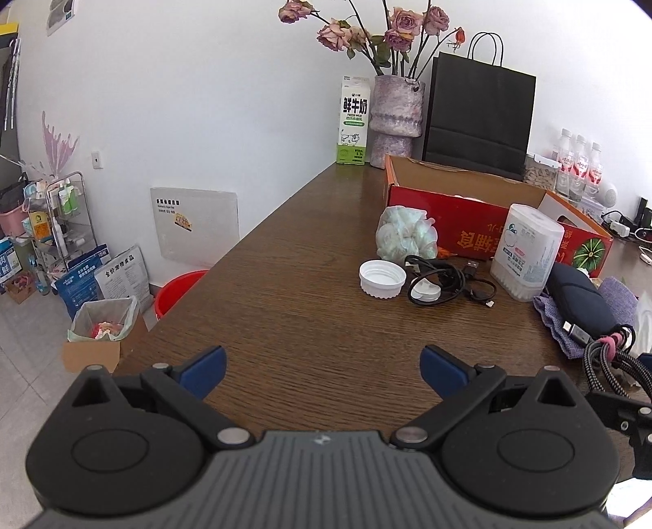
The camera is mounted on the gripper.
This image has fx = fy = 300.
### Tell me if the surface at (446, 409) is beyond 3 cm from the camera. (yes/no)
Yes

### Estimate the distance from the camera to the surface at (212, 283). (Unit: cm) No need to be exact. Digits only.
27

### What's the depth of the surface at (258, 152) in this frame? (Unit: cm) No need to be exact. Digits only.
90

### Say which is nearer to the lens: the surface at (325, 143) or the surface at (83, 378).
surface at (83, 378)

